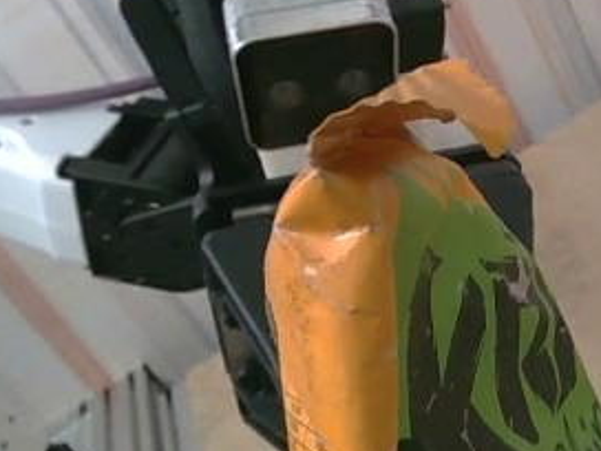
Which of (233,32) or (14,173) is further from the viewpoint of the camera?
(14,173)

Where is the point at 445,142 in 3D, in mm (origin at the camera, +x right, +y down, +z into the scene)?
(45, -26, 269)

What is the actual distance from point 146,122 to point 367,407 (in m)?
0.294

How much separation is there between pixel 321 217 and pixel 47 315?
88.0cm

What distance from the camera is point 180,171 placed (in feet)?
1.128

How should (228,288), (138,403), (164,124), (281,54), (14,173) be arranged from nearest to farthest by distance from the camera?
(281,54) → (228,288) → (164,124) → (14,173) → (138,403)

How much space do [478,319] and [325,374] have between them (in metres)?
0.039

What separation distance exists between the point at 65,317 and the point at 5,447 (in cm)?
36.0

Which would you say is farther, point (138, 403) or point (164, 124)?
point (138, 403)

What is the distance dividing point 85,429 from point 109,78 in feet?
1.178

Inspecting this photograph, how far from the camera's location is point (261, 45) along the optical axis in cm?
21.2

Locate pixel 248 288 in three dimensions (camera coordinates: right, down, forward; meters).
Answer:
(-0.013, 0.016, 0.233)

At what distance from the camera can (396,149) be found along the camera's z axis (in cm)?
10.5

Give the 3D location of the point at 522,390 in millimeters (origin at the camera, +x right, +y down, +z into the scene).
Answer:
(31, 23, 121)

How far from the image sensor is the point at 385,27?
212 millimetres

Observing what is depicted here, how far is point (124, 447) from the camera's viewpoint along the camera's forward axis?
0.852m

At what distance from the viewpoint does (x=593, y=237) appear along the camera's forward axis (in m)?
0.714

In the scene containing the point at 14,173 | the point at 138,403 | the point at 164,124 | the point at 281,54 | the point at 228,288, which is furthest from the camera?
the point at 138,403

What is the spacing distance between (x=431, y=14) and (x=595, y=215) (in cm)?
55.7

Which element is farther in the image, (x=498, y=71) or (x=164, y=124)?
(x=498, y=71)

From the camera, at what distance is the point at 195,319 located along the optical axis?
3.149ft

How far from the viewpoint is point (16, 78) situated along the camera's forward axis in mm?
832

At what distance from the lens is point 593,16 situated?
3.039ft
